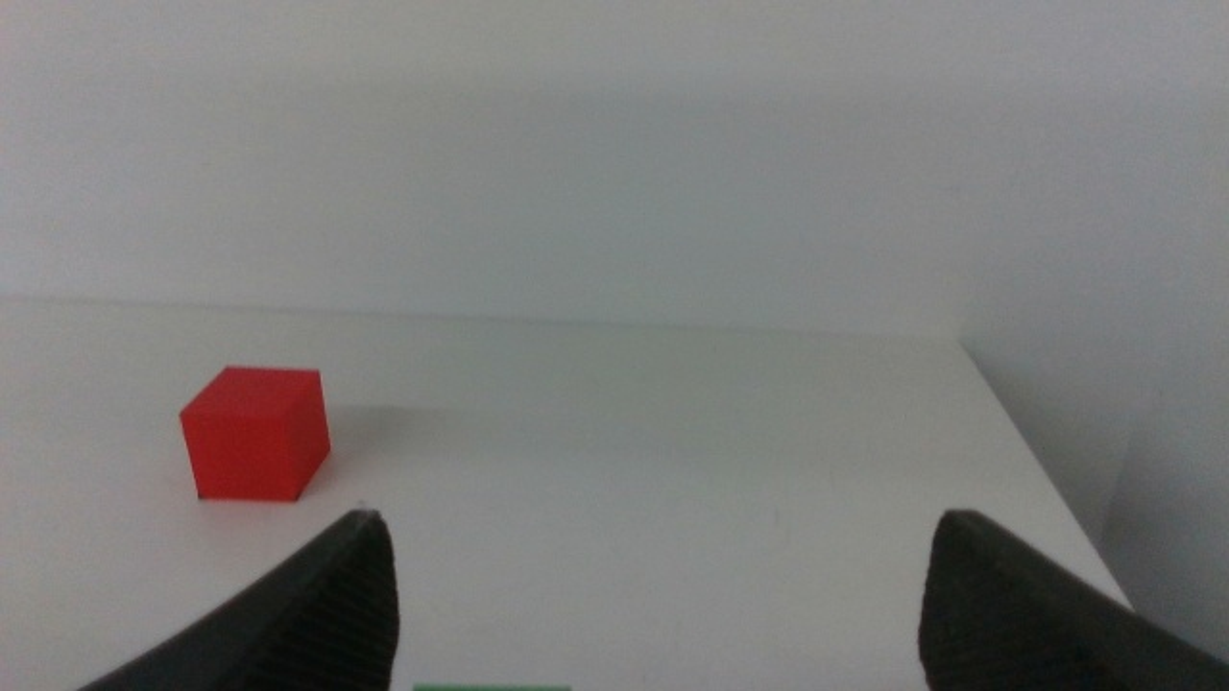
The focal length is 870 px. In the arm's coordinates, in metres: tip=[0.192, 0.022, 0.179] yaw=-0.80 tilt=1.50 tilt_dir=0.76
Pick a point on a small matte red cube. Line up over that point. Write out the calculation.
Small matte red cube: at (254, 434)
Where the gripper would land: below the image
Offset right in the image ≈ -0.174 m
Offset up in the image ≈ 0.271 m
Image right, in the arm's axes = (cos(yaw), sin(yaw)) = (cos(-0.80), sin(-0.80)) = (0.697, -0.717)
Image up, in the arm's axes = (-sin(yaw), cos(yaw)) = (0.717, 0.697)
Move = offset right · image right + offset up · image up = -0.174 · (0.697, -0.717) + 0.271 · (0.717, 0.697) = (0.073, 0.314) m
Goal = tip + move = (0.192, 0.022) + (0.073, 0.314) = (0.265, 0.336) m
Distance to move = √(0.073² + 0.314²) = 0.322 m
Lined up before the move (within 0.02 m)? 0.322 ≥ 0.02, so no
